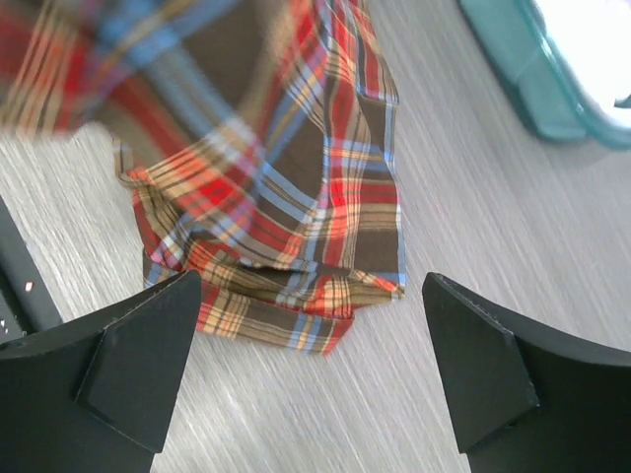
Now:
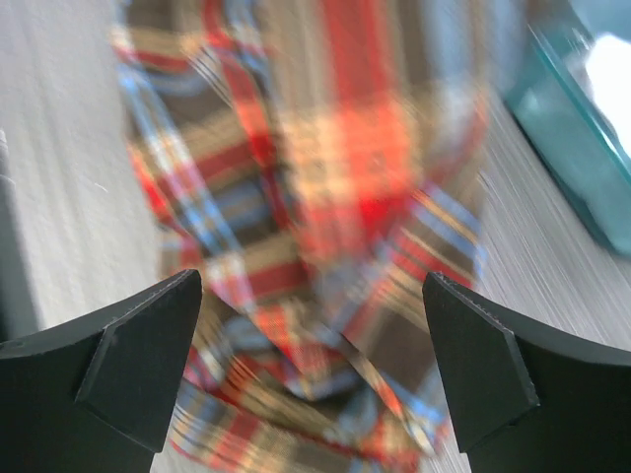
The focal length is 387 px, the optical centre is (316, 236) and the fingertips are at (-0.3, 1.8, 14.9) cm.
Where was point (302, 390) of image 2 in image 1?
[252, 263]
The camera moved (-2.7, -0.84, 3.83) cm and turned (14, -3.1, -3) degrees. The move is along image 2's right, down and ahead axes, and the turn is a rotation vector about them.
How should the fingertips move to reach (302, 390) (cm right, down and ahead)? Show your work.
Match in image 1: (252, 263)
Lens distortion: small
With the camera's turn undone = (252, 263) rotated by (-14, 3.1, 3) degrees = (267, 358)
Shift in x = 267 - 302 = -35 px
Pixels from centre = 267 - 316 = -49 px
Depth = (focal length · move right - pixels from centre · move ahead) / shift = (387 · (-2.7) - (-49) · 3.83) / (-35) = (-1044.9 - (-187.67)) / (-35) = -857.23 / (-35) = 24.5 cm
Right of the camera = (x - centre x) · depth / focal length = (302 - 316) · 24.5 / 387 = -0.9 cm
Down from the camera = (y - centre y) · depth / focal length = (390 - 236) · 24.5 / 387 = 9.7 cm
Offset = (right, down, depth) - fingertips = (-0.9, 9.7, 24.5) - (-0.3, 1.8, 14.9) = (-0.6, 7.9, 9.6) cm
Between the fingers? no
